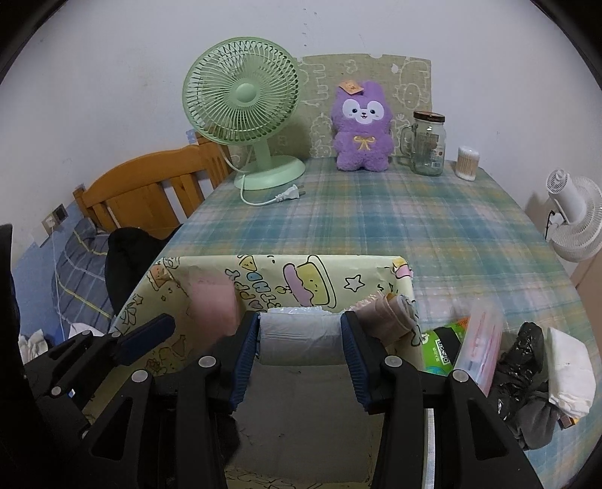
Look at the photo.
Tell me the distance between the camera and the beige roll @ (388, 314).
=> 10.6 cm
Need depth of the white plastic-wrapped roll @ (301, 337) from the camera.
=> 11.5 cm
Between the point at (398, 182) and the point at (186, 280), what's closest to the camera?
=> the point at (186, 280)
How far is the white plastic-wrapped roll @ (301, 337) to the point at (155, 129)?
=> 78.1 cm
In this picture, how far from the camera is the point at (371, 285)?
=> 14.6 cm
